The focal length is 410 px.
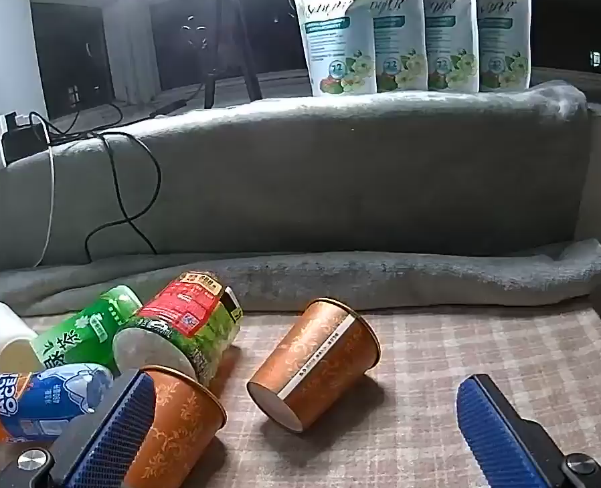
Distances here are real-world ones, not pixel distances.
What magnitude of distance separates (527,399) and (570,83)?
1132 millimetres

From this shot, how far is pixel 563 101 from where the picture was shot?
34.3cm

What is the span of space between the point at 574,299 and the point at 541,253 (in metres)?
0.06

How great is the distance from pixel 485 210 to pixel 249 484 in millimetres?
339

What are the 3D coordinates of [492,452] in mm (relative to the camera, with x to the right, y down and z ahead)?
(47, 50, 83)

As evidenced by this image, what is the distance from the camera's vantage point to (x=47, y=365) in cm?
30.0

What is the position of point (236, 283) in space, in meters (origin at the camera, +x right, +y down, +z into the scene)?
(-0.066, 0.040, 0.420)

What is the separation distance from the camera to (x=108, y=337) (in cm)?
34.2

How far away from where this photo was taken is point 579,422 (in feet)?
0.77

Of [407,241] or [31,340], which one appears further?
[407,241]

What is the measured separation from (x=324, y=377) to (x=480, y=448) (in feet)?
0.62

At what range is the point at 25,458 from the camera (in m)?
0.06

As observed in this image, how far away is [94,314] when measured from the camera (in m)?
0.35

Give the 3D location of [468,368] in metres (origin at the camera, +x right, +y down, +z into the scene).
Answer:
(0.140, 0.102, 0.311)

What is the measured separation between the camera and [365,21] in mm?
432

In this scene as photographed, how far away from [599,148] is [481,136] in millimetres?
144

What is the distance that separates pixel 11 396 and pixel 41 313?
23.6 centimetres

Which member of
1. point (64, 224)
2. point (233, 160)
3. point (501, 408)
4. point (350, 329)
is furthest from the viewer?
point (64, 224)

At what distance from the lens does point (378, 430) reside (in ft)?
0.89

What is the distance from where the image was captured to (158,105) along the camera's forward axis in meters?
1.14

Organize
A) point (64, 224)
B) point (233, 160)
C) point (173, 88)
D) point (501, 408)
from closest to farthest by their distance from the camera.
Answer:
point (501, 408) < point (233, 160) < point (64, 224) < point (173, 88)

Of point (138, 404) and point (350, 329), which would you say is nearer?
point (138, 404)

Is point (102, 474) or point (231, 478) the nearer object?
point (102, 474)
